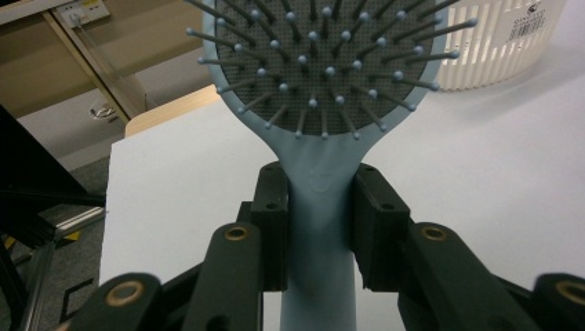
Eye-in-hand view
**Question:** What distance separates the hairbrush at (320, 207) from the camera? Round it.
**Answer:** about 9 centimetres

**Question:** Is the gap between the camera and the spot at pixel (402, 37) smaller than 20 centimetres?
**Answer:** yes

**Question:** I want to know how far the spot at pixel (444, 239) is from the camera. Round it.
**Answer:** about 7 centimetres

